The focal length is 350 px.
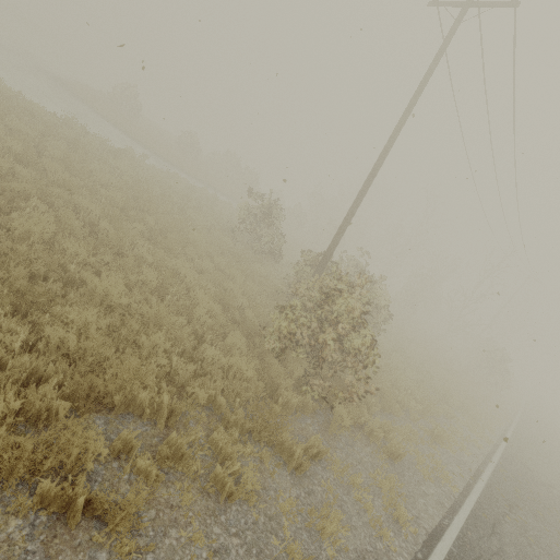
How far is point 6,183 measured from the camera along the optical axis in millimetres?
7118

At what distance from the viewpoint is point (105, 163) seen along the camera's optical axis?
13308mm

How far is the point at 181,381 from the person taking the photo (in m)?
5.99

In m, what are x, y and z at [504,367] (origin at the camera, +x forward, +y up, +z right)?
(27.02, -6.75, 17.61)

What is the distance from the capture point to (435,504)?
7505 millimetres

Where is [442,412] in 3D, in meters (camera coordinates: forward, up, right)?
(12.73, -4.77, 5.94)

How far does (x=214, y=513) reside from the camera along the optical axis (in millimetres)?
4289

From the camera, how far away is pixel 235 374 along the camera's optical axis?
698 cm

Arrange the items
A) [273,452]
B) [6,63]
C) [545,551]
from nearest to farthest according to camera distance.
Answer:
[273,452] < [545,551] < [6,63]

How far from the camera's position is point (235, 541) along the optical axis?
4156 millimetres

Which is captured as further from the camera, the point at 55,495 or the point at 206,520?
the point at 206,520

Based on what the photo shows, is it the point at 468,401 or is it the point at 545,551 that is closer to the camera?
the point at 545,551

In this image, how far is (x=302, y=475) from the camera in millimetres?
5797

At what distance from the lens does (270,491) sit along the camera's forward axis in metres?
5.09

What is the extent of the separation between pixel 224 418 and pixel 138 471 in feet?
5.59

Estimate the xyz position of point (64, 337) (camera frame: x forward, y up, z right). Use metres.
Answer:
(4.96, -0.78, -2.95)

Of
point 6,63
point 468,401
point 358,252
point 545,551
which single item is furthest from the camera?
point 358,252

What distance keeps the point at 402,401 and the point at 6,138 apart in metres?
13.6

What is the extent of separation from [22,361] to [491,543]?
359 inches

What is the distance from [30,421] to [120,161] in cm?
1296

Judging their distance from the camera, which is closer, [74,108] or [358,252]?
[74,108]

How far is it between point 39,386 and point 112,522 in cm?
166
